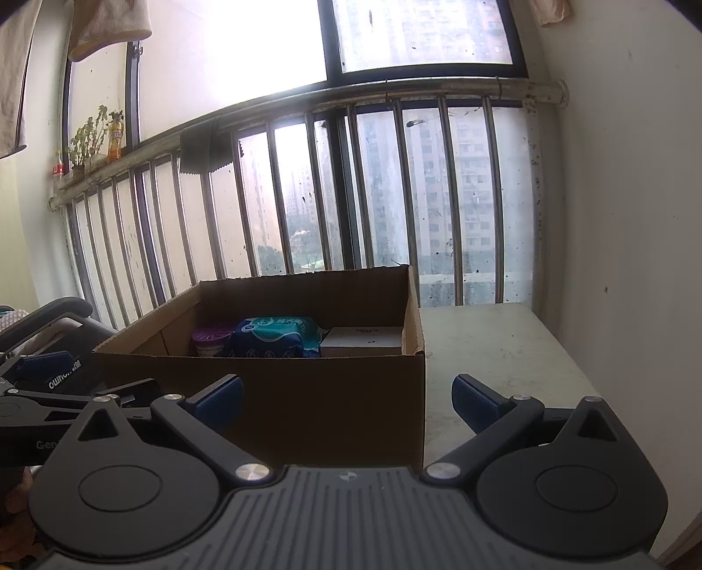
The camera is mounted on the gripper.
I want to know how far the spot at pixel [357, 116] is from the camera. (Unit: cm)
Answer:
82.7 centimetres.
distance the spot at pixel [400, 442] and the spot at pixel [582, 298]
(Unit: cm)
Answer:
82.5 centimetres.
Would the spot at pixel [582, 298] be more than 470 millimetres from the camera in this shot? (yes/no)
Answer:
Yes.
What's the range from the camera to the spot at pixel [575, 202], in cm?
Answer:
73.0 centimetres.
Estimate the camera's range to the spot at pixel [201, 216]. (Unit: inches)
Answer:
40.3 inches.
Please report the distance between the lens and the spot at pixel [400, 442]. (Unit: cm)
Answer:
22.3 centimetres.
